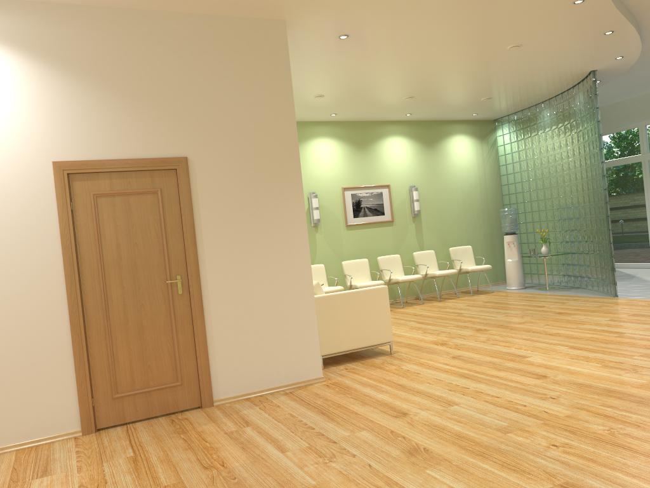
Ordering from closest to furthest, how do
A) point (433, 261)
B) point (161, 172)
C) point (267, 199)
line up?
1. point (161, 172)
2. point (267, 199)
3. point (433, 261)

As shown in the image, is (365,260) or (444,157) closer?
(365,260)

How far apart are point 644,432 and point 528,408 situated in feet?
2.53

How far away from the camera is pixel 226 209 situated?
489 centimetres

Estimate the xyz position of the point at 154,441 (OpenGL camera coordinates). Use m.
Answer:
(-1.22, -1.41, -4.03)

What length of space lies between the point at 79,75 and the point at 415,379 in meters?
3.74

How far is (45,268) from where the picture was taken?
168 inches

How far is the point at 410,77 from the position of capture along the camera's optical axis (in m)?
7.62

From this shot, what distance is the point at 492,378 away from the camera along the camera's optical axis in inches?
187

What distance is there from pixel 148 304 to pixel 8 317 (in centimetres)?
100

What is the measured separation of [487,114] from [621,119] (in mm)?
3187

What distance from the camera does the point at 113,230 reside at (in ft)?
14.8

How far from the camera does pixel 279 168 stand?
511cm

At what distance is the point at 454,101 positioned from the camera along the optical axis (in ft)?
30.7

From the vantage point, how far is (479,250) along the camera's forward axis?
11.2 m

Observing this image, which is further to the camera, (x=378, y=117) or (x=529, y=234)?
(x=529, y=234)

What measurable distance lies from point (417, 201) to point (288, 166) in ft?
18.8

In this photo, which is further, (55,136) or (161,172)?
(161,172)

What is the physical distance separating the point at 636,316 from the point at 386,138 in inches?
209

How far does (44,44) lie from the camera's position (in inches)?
170

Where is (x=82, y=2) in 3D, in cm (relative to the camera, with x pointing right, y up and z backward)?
(-190, 189, -441)

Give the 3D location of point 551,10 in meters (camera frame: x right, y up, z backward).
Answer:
(2.28, 2.34, -5.64)

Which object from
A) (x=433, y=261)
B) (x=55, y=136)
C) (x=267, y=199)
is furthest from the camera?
(x=433, y=261)
